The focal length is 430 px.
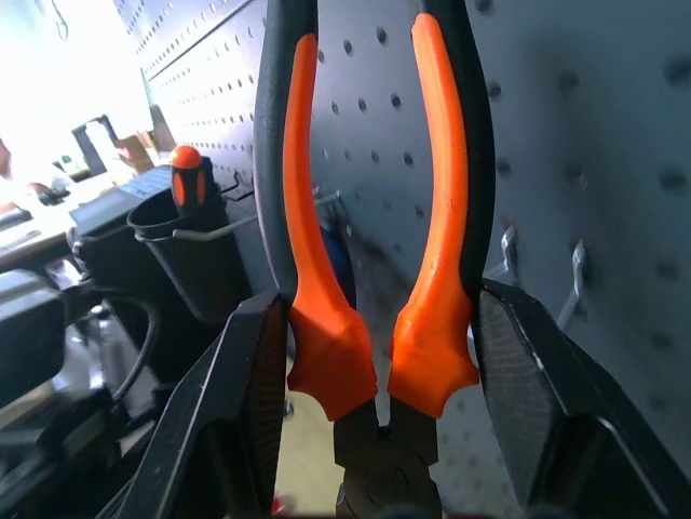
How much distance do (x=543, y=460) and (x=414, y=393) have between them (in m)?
0.03

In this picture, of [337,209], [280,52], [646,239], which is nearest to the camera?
[280,52]

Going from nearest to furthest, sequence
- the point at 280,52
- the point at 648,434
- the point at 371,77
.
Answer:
the point at 648,434 → the point at 280,52 → the point at 371,77

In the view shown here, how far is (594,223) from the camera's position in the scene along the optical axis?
0.415 feet

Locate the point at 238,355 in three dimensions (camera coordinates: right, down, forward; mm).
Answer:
(-18, 17, 74)

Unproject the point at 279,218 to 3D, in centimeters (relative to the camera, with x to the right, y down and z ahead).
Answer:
(-1.3, -0.9, 9.1)

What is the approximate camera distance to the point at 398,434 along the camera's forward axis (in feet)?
0.29

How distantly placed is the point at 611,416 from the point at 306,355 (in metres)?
0.06

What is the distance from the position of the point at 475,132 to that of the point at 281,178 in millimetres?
41

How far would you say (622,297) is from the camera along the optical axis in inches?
5.16

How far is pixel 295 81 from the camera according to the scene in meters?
0.09

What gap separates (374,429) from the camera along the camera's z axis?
0.299 ft

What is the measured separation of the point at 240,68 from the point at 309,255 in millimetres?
267

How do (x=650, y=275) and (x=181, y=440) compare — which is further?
(x=650, y=275)

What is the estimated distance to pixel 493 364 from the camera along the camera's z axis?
8.5cm

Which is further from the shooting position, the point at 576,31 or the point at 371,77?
the point at 371,77

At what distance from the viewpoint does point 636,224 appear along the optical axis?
0.381 ft

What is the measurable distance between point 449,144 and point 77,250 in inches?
26.78

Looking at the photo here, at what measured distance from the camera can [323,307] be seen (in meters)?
0.09

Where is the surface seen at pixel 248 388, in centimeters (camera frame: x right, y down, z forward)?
(-1.5, 2.1, 6.8)

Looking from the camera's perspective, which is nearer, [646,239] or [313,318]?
[313,318]

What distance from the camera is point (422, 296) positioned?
3.56 inches

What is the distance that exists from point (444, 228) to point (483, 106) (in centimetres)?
2.7
